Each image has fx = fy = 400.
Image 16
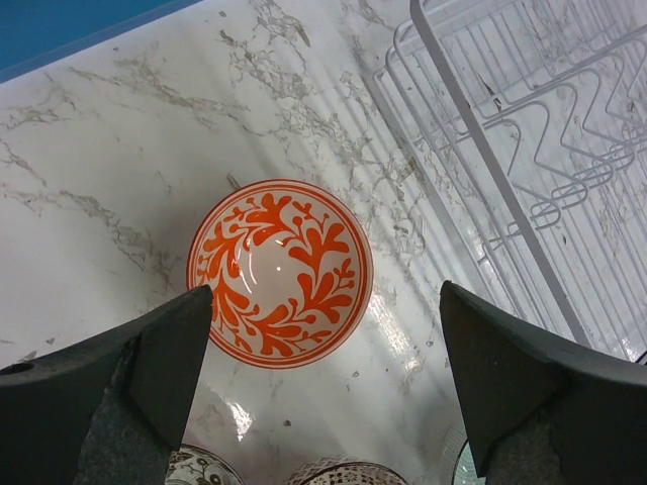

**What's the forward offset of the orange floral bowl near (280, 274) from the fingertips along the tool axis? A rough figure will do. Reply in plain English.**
Around 3 in to go.

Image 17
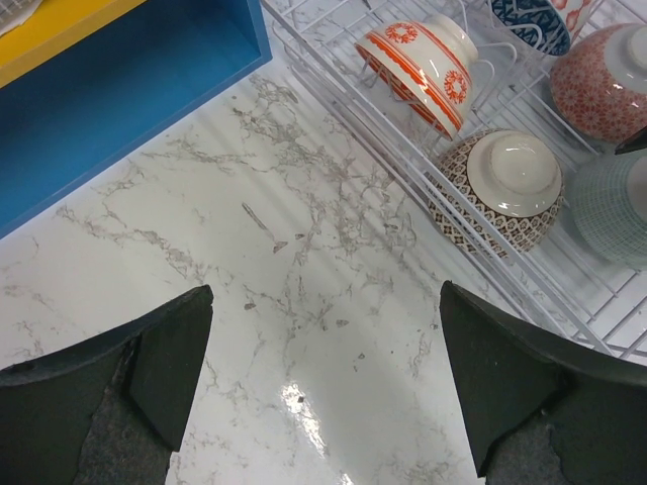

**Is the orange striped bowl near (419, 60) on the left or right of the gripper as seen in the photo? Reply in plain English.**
Right, judging by the image.

